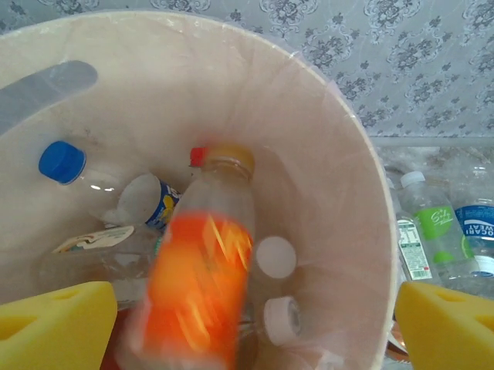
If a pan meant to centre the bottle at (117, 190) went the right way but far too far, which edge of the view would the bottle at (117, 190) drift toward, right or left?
right
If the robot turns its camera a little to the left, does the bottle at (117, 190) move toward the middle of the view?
yes
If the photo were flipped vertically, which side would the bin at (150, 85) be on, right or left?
left
